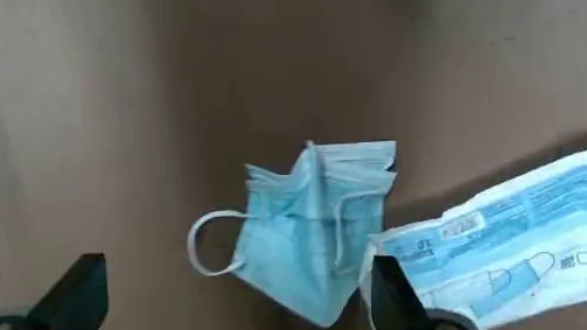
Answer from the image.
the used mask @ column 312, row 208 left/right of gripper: right
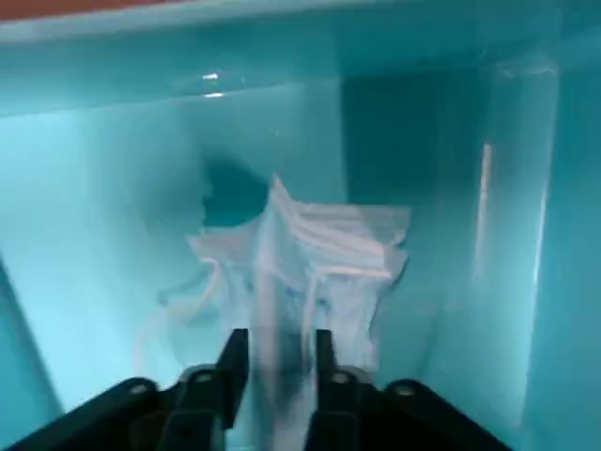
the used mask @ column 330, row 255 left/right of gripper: right
